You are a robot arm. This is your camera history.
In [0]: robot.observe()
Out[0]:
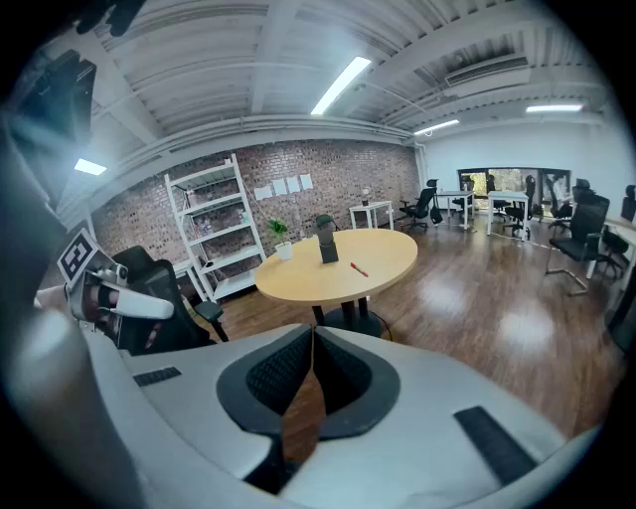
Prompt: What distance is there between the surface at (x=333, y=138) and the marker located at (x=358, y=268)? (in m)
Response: About 3.3 meters.

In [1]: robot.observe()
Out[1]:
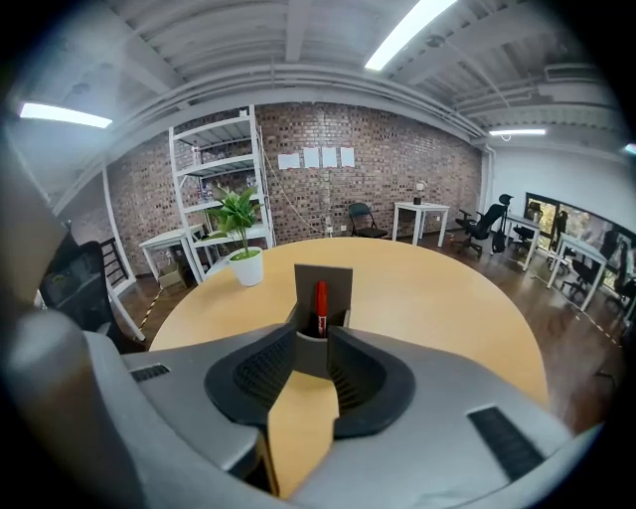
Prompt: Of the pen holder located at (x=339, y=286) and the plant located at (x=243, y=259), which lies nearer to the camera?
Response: The pen holder.

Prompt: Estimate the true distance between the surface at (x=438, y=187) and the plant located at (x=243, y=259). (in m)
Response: About 3.7 meters.

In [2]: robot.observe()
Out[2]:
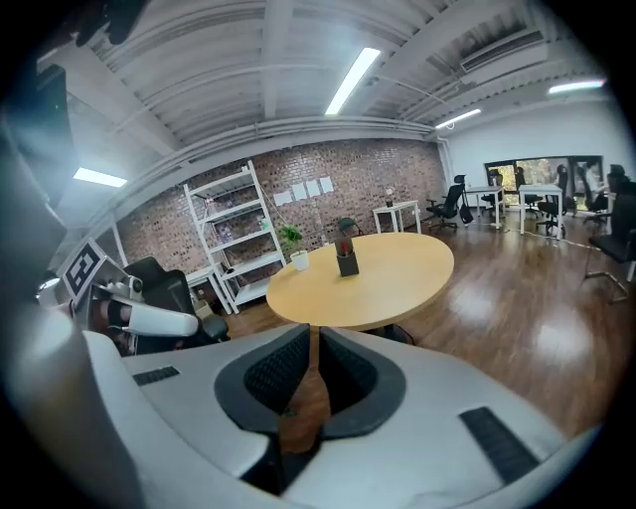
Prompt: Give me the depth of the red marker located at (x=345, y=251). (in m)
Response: About 0.7 meters.

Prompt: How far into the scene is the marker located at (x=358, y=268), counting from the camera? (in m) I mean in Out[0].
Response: About 0.6 meters.

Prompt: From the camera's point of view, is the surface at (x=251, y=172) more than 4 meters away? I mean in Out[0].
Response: Nope.

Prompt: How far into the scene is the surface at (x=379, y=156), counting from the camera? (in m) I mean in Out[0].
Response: About 3.4 meters.

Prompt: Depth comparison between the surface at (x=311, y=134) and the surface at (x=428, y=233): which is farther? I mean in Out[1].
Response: The surface at (x=428, y=233).

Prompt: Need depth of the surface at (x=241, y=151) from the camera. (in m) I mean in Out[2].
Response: About 2.1 meters.

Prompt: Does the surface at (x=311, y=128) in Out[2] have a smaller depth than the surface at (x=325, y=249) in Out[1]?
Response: Nope.

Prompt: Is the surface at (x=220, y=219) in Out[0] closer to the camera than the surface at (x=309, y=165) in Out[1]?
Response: Nope.

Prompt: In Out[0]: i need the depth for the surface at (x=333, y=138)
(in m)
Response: About 2.7 meters.

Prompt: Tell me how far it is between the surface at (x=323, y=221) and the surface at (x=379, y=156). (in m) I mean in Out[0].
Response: About 2.6 meters.

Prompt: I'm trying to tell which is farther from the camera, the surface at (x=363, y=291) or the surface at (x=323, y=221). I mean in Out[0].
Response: The surface at (x=323, y=221).

